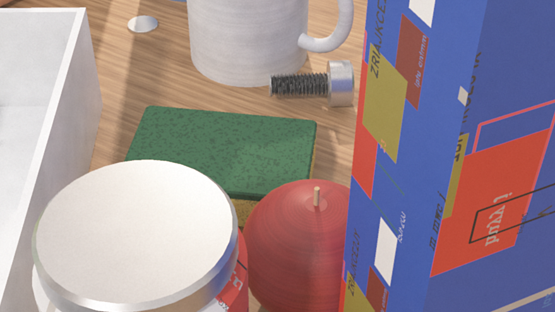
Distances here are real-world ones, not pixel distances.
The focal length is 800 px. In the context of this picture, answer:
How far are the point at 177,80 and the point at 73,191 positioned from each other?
25.9 cm

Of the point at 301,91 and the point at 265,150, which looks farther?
the point at 301,91

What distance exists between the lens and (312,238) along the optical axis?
1.193 ft

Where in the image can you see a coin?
[143, 24]

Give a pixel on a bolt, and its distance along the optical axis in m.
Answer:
(319, 83), 0.525 m

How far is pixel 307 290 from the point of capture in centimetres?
36.4

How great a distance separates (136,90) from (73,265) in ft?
0.925

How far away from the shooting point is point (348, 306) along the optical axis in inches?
14.01

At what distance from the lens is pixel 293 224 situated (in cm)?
36.8

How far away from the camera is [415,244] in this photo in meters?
0.277

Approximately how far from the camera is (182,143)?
1.525ft

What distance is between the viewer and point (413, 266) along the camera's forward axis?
28.4 centimetres

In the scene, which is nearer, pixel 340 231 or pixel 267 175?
pixel 340 231

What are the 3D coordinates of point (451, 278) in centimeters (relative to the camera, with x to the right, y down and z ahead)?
(6.1, 4.3, 28.1)

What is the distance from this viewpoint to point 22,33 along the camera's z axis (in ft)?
1.612

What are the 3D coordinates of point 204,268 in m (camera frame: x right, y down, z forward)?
(-0.025, 0.039, 0.279)

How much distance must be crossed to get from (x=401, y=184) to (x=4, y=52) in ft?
1.047

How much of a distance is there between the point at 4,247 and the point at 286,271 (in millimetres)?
170
